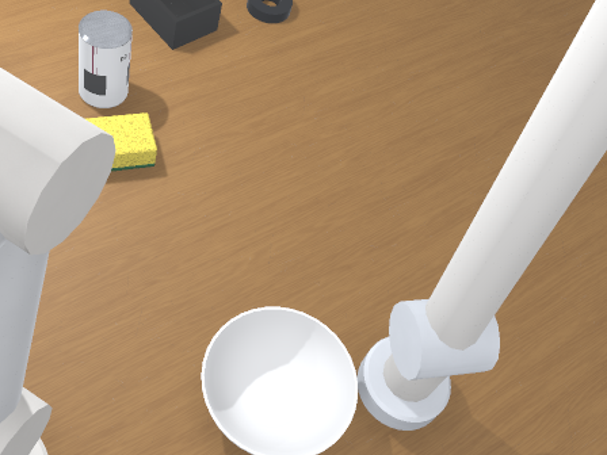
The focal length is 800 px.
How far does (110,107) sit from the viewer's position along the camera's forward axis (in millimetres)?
1051

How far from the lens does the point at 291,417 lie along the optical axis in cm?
88.6

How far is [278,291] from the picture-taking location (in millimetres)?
968

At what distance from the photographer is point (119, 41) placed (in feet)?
3.152

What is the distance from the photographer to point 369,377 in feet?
2.945

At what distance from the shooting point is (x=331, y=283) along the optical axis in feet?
3.250

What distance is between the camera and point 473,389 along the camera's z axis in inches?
37.76

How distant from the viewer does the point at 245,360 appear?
0.903 m
